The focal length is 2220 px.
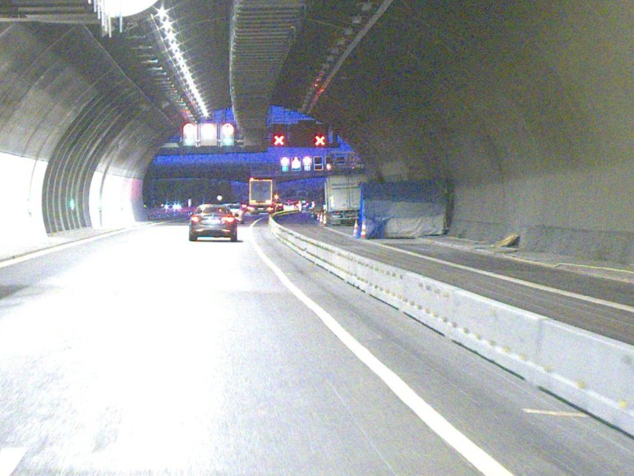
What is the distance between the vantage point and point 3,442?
47.2ft

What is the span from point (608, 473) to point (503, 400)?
4.72m

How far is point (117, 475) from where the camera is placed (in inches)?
499

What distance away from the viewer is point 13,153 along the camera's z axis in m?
66.8

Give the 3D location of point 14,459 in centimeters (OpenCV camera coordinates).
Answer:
(-183, 133, 1340)

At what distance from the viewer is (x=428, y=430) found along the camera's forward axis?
50.4ft

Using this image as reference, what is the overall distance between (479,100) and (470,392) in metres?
59.7

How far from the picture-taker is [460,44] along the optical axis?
227ft

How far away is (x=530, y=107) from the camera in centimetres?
6821

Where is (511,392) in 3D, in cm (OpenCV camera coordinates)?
(158, 125, 1829)

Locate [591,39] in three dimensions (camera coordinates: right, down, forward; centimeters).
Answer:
(634, -456, 5182)

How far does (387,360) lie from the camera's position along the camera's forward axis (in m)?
21.5

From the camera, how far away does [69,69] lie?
220 feet

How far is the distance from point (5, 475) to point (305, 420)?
12.2 feet

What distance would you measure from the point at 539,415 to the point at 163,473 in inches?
170

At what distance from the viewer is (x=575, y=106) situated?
60.4 meters
